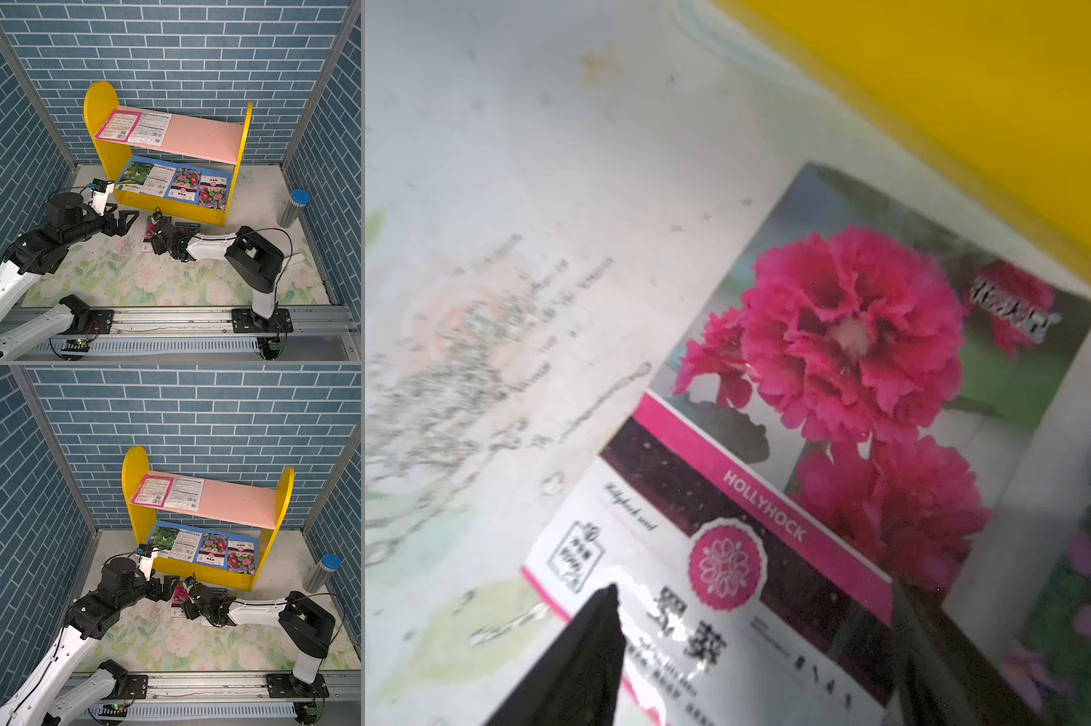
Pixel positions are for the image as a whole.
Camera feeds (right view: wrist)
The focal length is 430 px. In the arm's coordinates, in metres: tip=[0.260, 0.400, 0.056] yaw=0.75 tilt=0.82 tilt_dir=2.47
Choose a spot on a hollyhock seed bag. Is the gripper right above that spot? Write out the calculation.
Hollyhock seed bag: pixel (843, 382)
Going straight down, the gripper lands at: (767, 580)
Error right in the image ≈ 0.027 m
Error up in the image ≈ 0.057 m
Image right, in the arm's axes = (cos(yaw), sin(yaw)) = (cos(0.75), sin(0.75)) = (0.732, 0.682)
Image up, in the arm's axes = (-sin(yaw), cos(yaw)) = (-0.682, 0.732)
Move = error right * image right + error up * image up = 0.027 * (0.732, 0.682) + 0.057 * (-0.682, 0.732) = (-0.019, 0.060) m
Target = tip + move = (0.260, 0.400) + (-0.019, 0.060) = (0.241, 0.460) m
Distance to move = sqrt((-0.019)^2 + 0.060^2) = 0.063 m
Lined up (within 0.02 m)? 0.063 >= 0.02, so no
